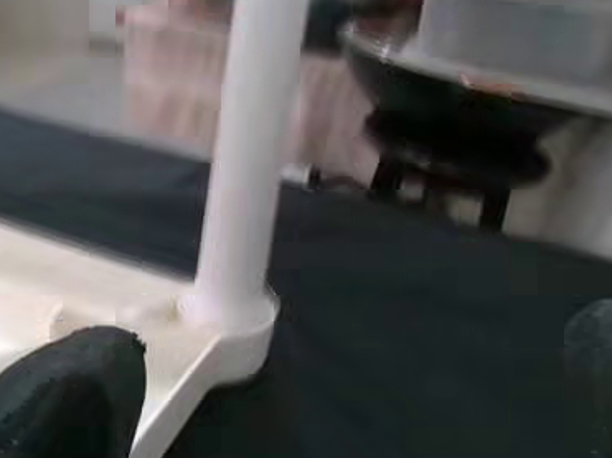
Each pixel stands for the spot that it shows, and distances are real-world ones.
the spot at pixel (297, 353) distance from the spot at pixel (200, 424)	0.080 meters
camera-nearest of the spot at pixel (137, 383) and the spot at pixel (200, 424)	the spot at pixel (137, 383)
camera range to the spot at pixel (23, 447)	0.067 meters
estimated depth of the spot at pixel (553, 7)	0.850 meters
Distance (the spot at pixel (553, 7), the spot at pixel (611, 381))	0.859 meters
